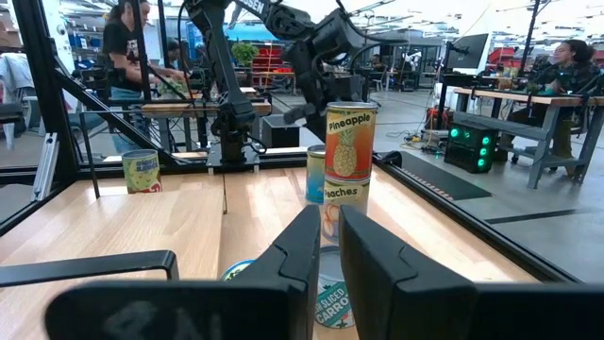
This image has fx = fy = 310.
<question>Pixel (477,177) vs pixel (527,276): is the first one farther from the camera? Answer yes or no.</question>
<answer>Yes.</answer>
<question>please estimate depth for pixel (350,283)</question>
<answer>Somewhere near 0.3 feet.</answer>
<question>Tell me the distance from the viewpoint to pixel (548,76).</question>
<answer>9.0 feet from the camera.</answer>
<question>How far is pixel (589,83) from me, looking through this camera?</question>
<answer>Approximately 8.7 feet.</answer>
